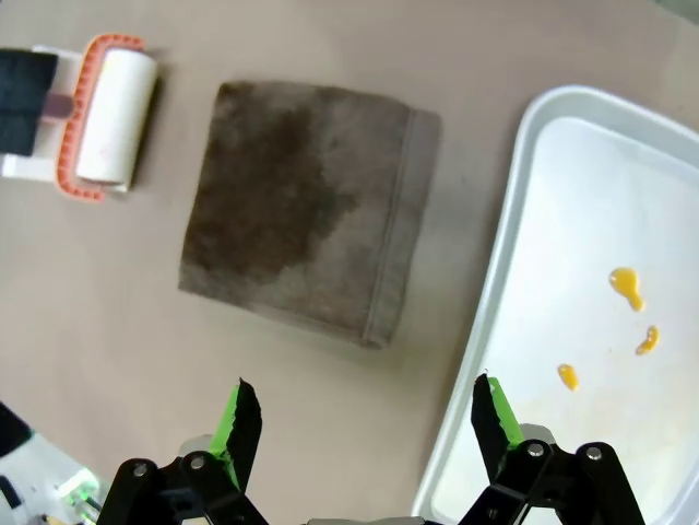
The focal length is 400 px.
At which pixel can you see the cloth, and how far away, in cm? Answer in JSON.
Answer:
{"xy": [299, 208], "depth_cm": 26.6}

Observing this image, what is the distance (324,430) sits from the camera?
0.955 ft

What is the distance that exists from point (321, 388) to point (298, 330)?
0.05 m

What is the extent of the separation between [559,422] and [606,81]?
0.25m

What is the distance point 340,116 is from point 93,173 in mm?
189

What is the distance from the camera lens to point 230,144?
272 millimetres

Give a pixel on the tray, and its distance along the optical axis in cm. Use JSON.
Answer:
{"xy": [547, 273], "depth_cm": 24.6}

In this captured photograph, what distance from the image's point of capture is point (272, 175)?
0.880 ft

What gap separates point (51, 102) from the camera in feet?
0.74

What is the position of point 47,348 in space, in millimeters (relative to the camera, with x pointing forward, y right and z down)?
(353, -341, 88)

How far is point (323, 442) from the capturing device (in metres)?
0.29

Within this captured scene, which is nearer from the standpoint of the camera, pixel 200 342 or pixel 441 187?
pixel 441 187

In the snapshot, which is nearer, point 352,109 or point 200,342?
point 352,109

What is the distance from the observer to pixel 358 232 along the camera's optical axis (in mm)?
258

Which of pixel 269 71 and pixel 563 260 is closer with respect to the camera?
pixel 563 260

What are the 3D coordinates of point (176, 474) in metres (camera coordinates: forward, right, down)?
(0.091, -0.046, 0.055)

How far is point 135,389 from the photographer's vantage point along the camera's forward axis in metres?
0.33

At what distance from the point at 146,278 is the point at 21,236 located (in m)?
0.21

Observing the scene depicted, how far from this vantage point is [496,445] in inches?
4.03
